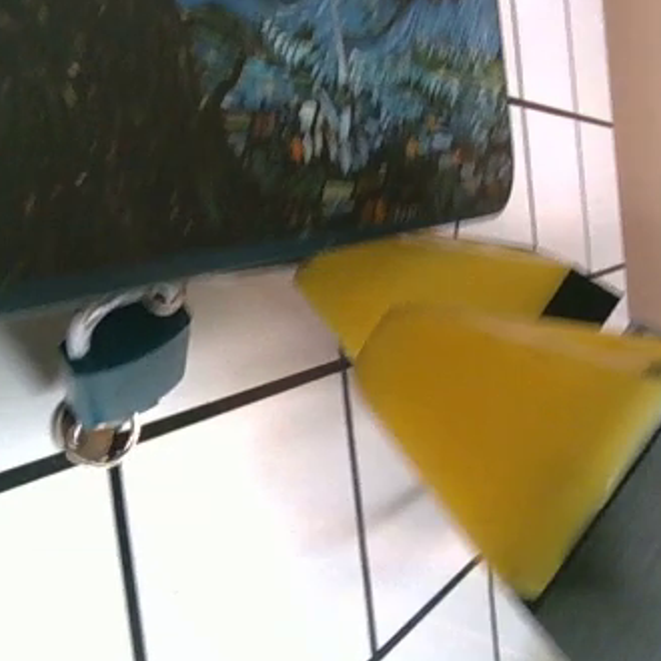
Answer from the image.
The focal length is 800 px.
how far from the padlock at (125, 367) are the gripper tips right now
The fingertips are 0.067 m from the padlock at (125, 367).
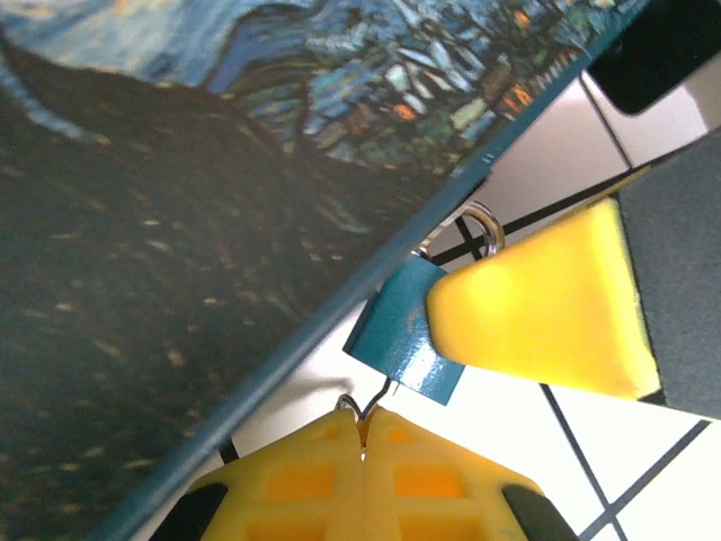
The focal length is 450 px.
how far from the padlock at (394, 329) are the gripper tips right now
The fingertips are 0.023 m from the padlock at (394, 329).
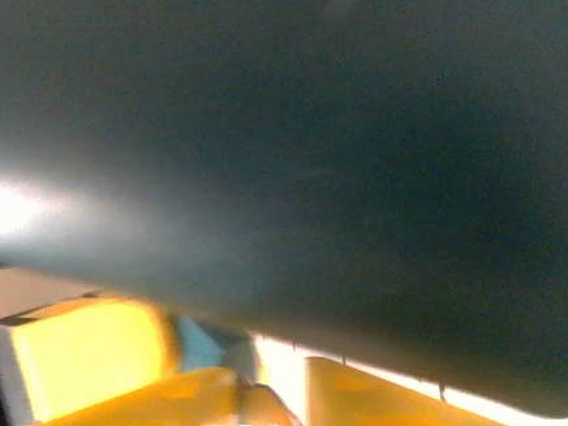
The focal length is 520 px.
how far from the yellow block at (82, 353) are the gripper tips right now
The fingertips are 0.039 m from the yellow block at (82, 353).
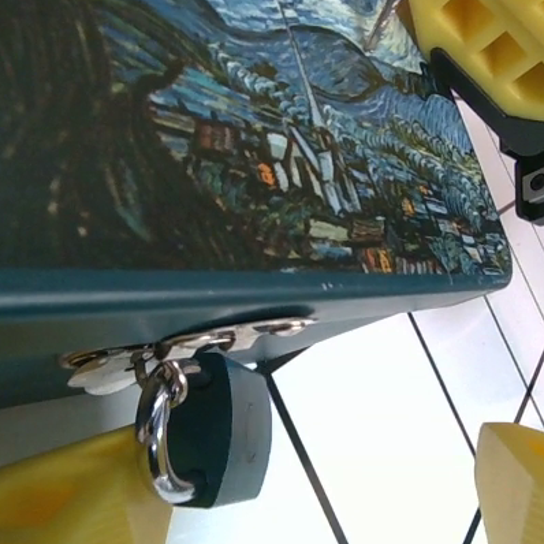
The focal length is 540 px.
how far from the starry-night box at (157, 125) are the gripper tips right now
The fingertips are 0.065 m from the starry-night box at (157, 125).
